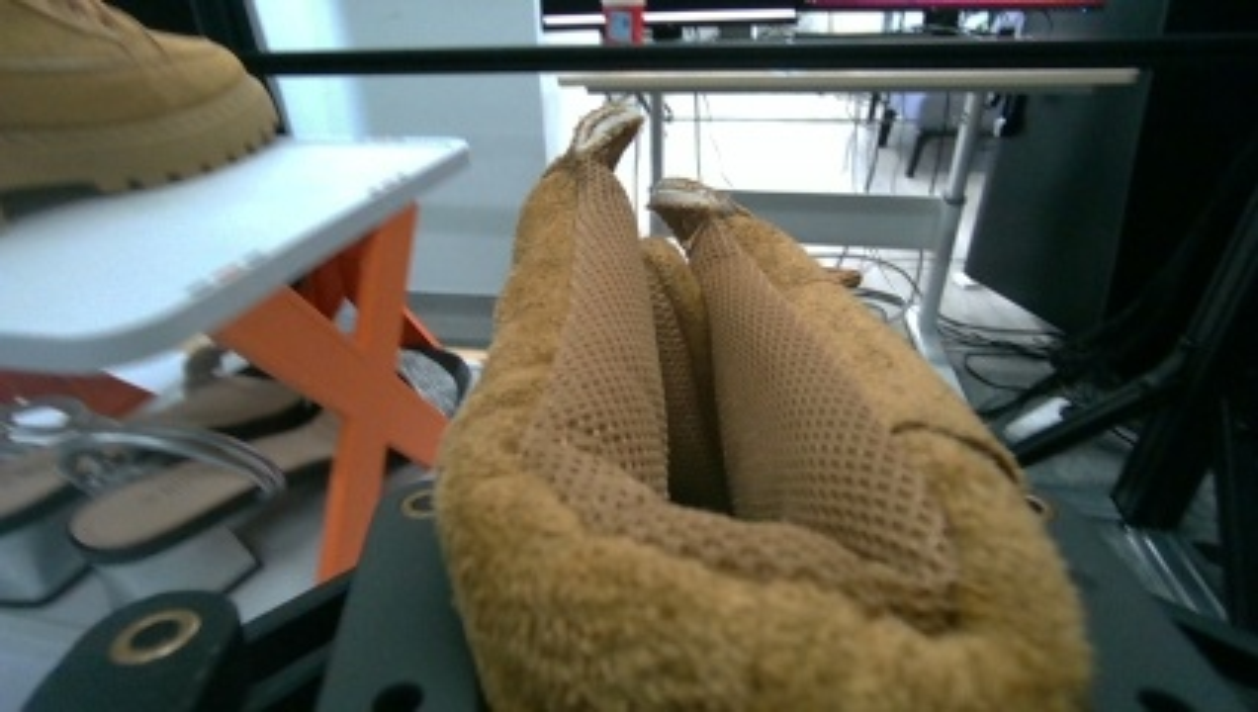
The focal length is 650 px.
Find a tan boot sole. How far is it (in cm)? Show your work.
Pixel: (120, 155)
Opposite edges: (131, 123), (146, 186)
Span in the image = √((146 − 131)² + (186 − 123)²) = 65 px
Actual span ≈ 3.1 cm
Distance = focal length × actual span ÷ span in the image = 650 × 3.1 ÷ 65 = 31.0 cm
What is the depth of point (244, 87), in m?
0.391
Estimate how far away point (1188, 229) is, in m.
1.173
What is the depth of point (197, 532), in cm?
28.1
